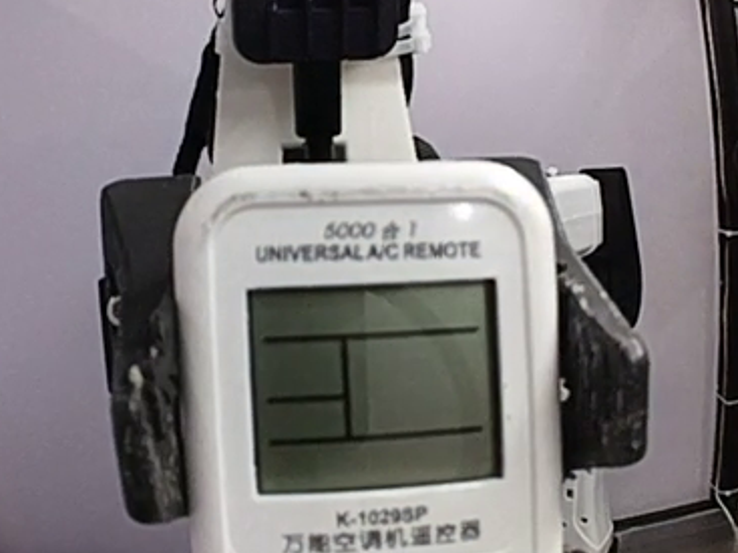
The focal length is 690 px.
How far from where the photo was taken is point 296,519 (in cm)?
8.1

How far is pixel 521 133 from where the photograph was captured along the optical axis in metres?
0.695

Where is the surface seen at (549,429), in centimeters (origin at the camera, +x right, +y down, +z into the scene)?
(2.3, 2.0, 8.7)

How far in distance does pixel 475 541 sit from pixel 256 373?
35 mm

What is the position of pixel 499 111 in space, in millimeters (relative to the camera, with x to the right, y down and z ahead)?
(135, -169, 691)

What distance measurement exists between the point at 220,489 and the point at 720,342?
78.3 cm

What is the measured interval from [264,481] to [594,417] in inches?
1.82

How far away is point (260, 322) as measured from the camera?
8.4 cm

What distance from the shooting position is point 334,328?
0.277 ft

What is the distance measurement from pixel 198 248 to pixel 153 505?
3.4 cm

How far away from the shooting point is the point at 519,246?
87mm

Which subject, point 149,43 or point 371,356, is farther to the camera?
point 149,43

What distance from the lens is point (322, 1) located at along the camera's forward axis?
0.137m

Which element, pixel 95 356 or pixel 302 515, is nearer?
pixel 302 515

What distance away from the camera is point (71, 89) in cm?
70.5

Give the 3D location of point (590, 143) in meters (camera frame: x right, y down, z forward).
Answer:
(0.234, -0.138, 0.693)

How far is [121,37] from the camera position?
690mm

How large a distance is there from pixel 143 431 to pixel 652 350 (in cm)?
75.5

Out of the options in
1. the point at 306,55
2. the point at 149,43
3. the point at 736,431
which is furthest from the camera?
the point at 736,431

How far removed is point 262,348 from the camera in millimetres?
84

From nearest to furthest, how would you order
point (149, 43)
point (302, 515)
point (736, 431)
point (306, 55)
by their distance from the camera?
point (302, 515)
point (306, 55)
point (149, 43)
point (736, 431)

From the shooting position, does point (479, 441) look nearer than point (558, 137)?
Yes
